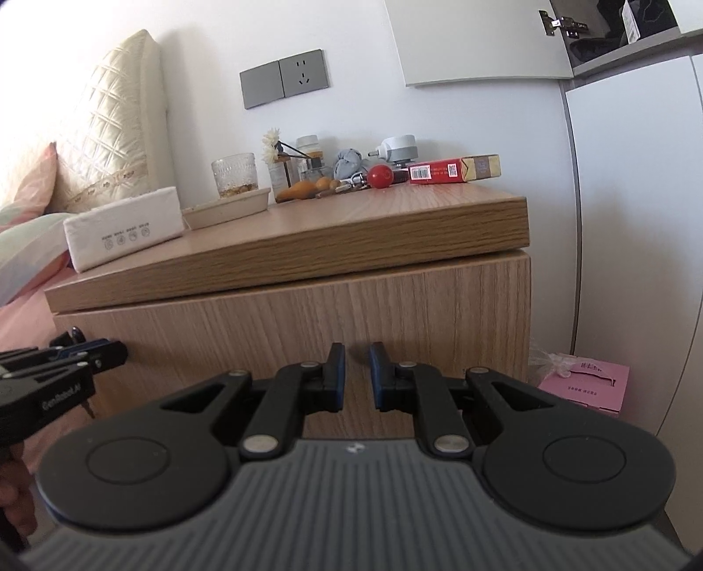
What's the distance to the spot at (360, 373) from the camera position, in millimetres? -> The camera is 154mm from the spot at (360, 373).
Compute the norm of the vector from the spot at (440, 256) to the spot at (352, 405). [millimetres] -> Roughly 86mm.
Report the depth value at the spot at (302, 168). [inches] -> Roughly 21.4in from the viewpoint.
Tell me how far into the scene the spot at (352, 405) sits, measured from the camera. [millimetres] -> 156mm or so.
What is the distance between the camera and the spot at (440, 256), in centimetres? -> Maybe 15.3cm.
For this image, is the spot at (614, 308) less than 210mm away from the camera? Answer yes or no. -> no
